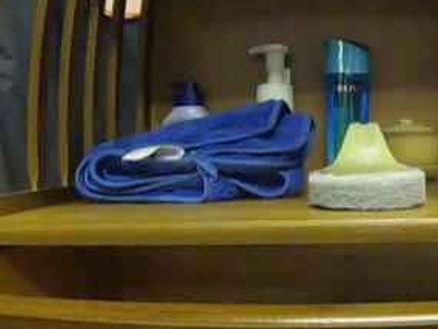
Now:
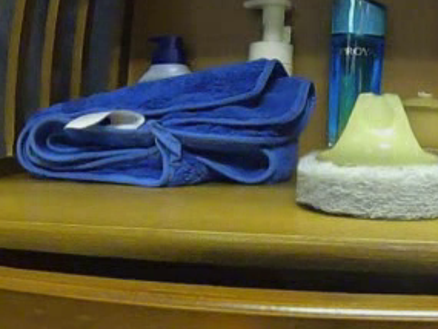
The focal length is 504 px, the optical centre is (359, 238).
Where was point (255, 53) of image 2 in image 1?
[263, 93]
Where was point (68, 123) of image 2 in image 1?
[123, 156]
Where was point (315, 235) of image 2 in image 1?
[317, 218]
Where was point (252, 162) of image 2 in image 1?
[271, 181]
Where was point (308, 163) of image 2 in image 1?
[314, 177]
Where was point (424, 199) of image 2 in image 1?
[399, 194]
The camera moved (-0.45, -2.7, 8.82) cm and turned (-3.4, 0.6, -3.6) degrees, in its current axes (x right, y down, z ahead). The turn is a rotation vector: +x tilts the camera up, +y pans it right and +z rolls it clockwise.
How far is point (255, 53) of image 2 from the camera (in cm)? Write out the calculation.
In image 1: (263, 93)
Lens distortion: too large to triangulate
Depth ~ 45.5 cm
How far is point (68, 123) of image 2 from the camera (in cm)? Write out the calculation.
In image 1: (123, 156)
Lens distortion: too large to triangulate
Depth ~ 26.2 cm
